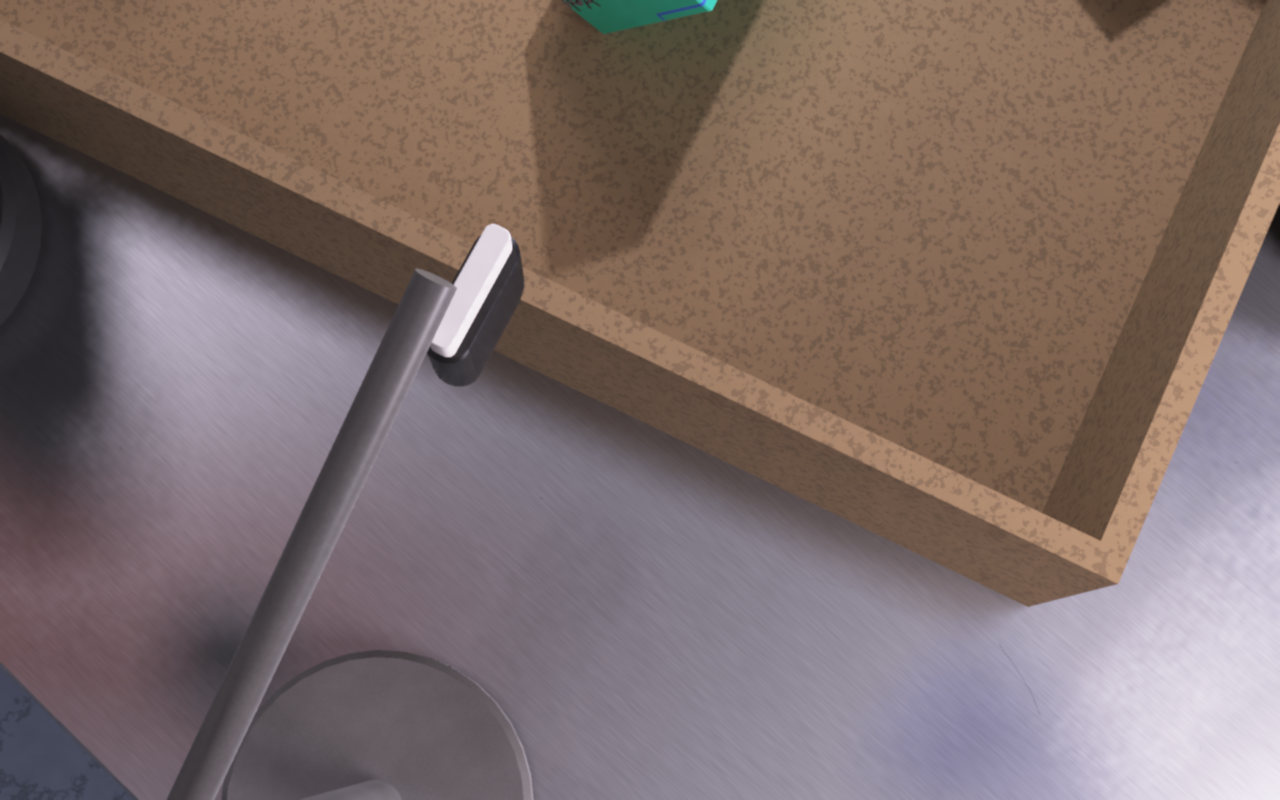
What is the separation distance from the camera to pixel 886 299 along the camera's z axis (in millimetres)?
647

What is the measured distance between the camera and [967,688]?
617mm

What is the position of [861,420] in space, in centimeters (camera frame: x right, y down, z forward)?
(9.4, 0.9, 63.6)

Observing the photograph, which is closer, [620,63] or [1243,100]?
[1243,100]

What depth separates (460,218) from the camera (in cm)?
65.4

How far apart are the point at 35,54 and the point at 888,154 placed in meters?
0.351

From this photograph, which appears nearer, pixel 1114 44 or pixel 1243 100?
pixel 1243 100

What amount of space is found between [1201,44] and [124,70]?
483 millimetres

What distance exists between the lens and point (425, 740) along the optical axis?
0.599m

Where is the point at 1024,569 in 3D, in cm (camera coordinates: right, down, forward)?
(14.3, 6.3, 55.6)

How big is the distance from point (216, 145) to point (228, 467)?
15.7 centimetres

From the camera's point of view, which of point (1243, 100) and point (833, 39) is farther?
point (833, 39)

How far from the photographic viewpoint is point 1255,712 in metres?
0.614

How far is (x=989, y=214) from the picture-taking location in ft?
2.148

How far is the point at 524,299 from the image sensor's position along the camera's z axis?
1.725ft

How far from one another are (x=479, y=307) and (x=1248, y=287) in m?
0.449

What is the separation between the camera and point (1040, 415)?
0.637 metres

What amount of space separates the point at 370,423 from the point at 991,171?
432 mm

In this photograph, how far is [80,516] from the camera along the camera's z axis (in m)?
0.631

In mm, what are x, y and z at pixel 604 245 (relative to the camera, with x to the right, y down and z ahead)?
(-16, -67, 652)

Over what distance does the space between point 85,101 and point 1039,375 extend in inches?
15.76
